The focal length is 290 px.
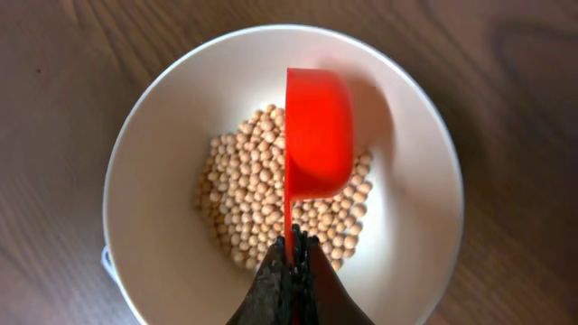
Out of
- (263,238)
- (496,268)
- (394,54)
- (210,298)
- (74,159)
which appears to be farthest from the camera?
(74,159)

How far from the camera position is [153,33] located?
271 mm

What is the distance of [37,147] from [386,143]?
1.014 ft

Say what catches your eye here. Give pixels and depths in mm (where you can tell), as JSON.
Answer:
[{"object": "white bowl", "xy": [154, 225], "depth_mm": 165}, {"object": "red scoop", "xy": [318, 131]}]

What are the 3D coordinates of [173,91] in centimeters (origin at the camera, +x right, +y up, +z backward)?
(-6.0, 3.7, -15.7)

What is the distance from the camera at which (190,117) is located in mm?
175

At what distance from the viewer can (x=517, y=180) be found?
215 mm

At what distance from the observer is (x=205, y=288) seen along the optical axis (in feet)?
0.55

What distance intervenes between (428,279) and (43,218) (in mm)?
312

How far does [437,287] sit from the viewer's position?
119 mm

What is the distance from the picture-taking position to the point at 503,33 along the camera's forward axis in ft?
0.76

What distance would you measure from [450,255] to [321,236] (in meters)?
0.08

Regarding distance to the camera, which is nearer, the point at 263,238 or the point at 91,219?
the point at 263,238

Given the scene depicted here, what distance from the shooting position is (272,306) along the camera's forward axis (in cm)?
6.3

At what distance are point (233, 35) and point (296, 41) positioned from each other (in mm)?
32

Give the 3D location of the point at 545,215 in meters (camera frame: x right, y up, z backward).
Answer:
(0.187, -0.039, -0.209)

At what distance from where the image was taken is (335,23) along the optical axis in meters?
0.25

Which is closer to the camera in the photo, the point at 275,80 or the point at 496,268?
the point at 275,80
